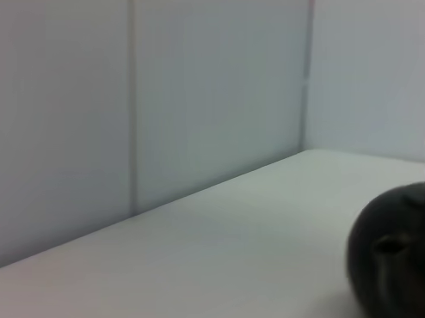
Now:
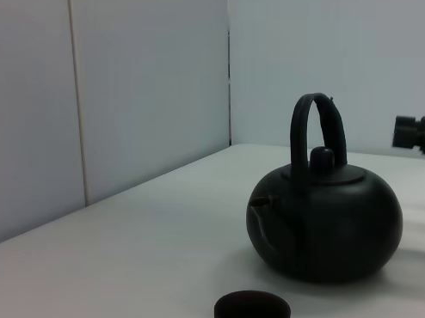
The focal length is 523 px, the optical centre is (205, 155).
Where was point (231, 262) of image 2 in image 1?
[320, 314]
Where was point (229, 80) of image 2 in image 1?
[305, 75]
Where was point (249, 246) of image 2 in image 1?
[343, 293]
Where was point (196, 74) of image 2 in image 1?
[269, 65]
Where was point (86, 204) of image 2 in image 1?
[133, 212]
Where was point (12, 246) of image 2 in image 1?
[39, 264]
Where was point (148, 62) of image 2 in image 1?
[215, 47]
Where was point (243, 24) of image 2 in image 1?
[327, 10]
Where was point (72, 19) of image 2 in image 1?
out of view
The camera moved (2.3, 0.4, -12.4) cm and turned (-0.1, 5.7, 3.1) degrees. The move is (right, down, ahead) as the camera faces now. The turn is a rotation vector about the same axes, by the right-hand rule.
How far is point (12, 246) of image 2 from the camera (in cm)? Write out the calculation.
Match in image 1: (39, 264)
Lens distortion: small
Corrected for the turn = (39, 264) rotated by (0.1, -5.7, -3.1) degrees = (-14, 278)
Parallax in y = 278 − 246 = 32 px
Pixels from centre = 278 − 155 = 123 px
Depth = (focal length × move down − pixels from centre × move ahead) / parallax = (523 × 0.4 − 123 × (-12.4)) / 32 = (209.2 − (-1525.2)) / 32 = 1734.4 / 32 = 54.2 cm
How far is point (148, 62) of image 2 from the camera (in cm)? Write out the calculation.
Match in image 1: (215, 47)
Lens distortion: small
Corrected for the turn = (215, 47) rotated by (0.1, -5.7, -3.1) degrees = (157, 47)
Parallax in y = 47 − 62 = -15 px
Pixels from centre = 47 − 155 = -108 px
Depth = (focal length × move down − pixels from centre × move ahead) / parallax = (523 × 0.4 − (-108) × (-12.4)) / (-15) = (209.2 − 1339.2) / (-15) = -1130 / (-15) = 75.3 cm
